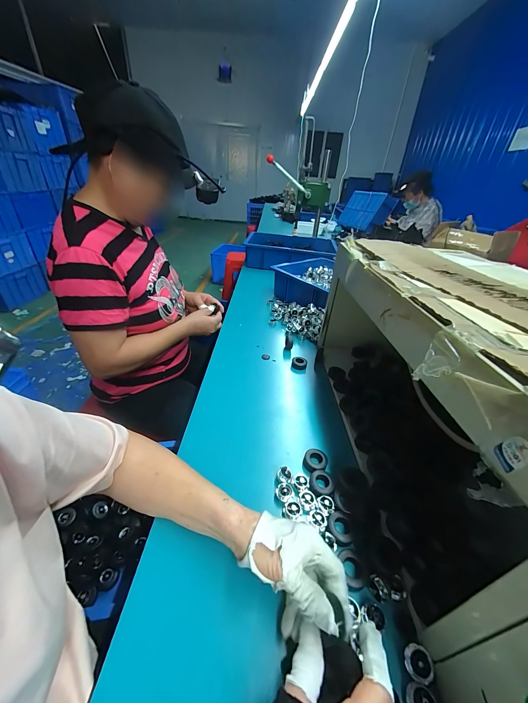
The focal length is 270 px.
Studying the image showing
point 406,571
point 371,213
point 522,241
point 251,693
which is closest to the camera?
point 251,693

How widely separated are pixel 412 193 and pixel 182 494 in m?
2.484

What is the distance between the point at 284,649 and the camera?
0.846ft

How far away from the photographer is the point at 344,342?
2.339 ft

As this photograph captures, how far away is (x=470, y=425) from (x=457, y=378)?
3.9 centimetres

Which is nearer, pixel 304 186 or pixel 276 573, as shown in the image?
pixel 276 573

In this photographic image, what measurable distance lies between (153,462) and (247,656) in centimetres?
21.9

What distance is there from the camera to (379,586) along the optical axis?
290 mm

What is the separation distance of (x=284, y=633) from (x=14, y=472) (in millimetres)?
287

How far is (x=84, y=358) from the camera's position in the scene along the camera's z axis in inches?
23.08

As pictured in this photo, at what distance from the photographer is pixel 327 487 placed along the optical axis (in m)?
0.388

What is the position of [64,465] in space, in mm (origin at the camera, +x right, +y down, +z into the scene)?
(-203, 116, 270)

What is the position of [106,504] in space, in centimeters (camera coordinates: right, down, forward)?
(-33.4, 32.4, 56.2)

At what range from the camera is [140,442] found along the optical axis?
375 millimetres

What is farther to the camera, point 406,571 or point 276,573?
point 406,571

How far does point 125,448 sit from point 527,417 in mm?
410

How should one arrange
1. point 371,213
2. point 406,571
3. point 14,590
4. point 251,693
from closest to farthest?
point 14,590 → point 251,693 → point 406,571 → point 371,213

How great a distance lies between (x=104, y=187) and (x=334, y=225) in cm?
200.7

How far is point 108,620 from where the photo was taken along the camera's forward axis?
1.297 ft

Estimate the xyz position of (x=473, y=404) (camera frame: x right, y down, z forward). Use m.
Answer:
(0.170, 0.043, 0.216)

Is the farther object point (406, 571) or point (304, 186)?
point (304, 186)

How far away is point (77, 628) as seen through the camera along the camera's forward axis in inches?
10.62

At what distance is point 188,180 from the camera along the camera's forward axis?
0.588m
